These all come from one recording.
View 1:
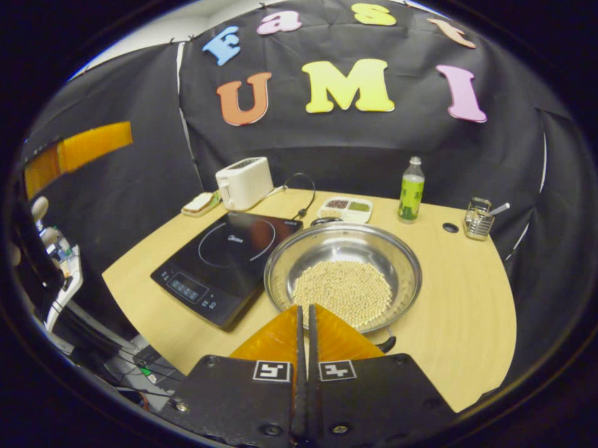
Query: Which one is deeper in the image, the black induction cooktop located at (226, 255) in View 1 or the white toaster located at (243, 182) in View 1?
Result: white toaster
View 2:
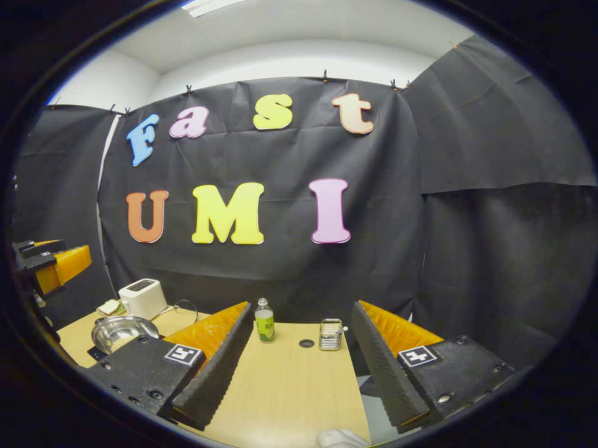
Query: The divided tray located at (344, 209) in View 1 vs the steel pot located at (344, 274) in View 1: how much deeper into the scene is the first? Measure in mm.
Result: 230
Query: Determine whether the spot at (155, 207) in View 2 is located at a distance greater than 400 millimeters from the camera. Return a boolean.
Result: True
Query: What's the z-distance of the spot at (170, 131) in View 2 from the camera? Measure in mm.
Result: 815
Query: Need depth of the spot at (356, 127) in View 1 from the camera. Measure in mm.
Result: 669
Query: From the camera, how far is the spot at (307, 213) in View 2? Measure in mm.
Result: 842
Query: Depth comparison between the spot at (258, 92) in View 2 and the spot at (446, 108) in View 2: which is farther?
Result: spot at (258, 92) in View 2
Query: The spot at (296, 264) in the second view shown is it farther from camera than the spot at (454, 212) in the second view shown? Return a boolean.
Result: True
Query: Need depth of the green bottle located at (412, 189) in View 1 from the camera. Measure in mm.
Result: 470
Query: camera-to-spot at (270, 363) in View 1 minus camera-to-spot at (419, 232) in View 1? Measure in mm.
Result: -419
